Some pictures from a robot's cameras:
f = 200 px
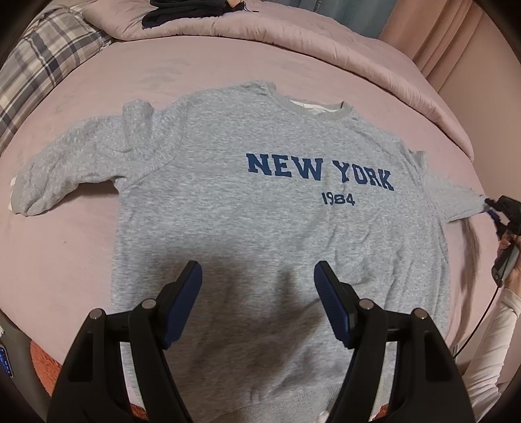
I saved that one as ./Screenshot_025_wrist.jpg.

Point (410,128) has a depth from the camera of 15.4 in.
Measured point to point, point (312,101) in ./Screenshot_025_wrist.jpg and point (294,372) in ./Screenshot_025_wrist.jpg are 14.5 in apart.
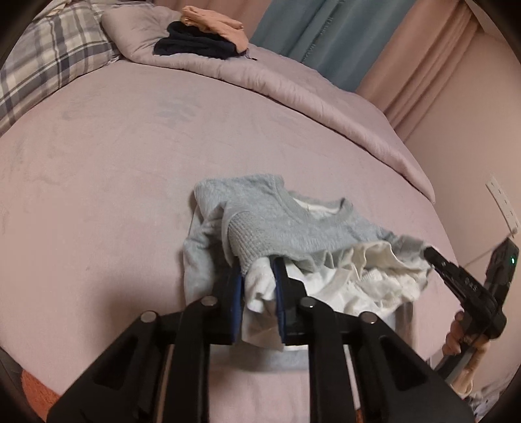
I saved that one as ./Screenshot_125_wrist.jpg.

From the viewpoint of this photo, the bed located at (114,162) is 8.3 in away.
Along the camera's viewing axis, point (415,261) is 8.4 in out.
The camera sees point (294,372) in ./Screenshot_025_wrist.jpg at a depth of 4.6 in.
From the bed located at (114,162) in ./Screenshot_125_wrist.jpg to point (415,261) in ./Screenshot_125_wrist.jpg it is 17.1 in.
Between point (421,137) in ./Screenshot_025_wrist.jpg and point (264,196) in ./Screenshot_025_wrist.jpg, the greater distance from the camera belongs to point (421,137) in ./Screenshot_025_wrist.jpg.
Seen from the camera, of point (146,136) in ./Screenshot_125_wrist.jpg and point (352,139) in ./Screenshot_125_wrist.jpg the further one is point (352,139) in ./Screenshot_125_wrist.jpg.
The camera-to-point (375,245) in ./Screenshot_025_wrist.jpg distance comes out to 7.8 in.
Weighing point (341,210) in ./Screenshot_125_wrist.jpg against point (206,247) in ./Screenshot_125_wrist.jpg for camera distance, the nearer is point (206,247) in ./Screenshot_125_wrist.jpg.
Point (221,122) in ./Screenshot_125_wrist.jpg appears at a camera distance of 14.5 in.
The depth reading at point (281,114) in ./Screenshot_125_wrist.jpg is 20.6 in.
